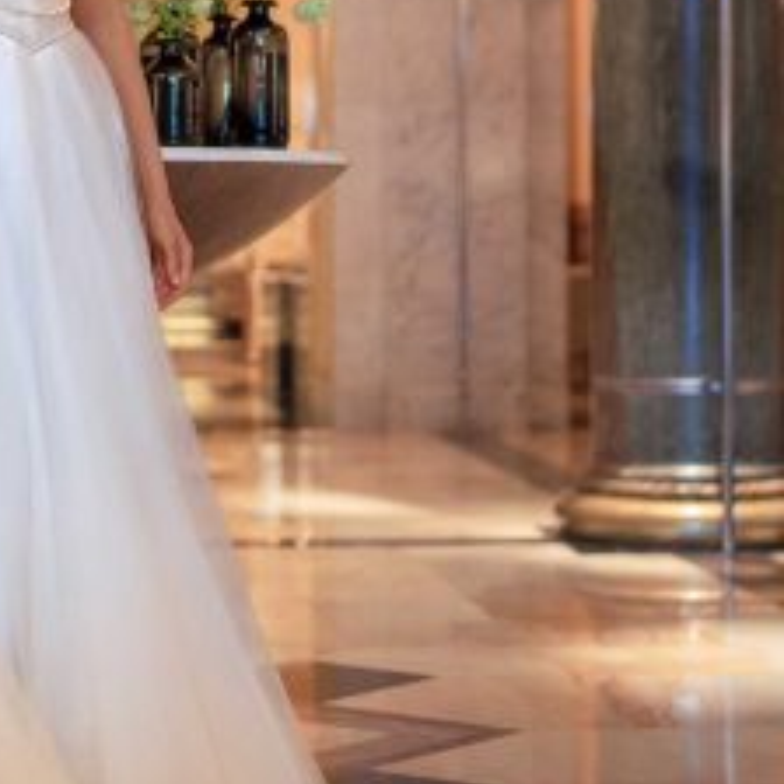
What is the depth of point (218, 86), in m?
5.55
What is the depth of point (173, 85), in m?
5.42
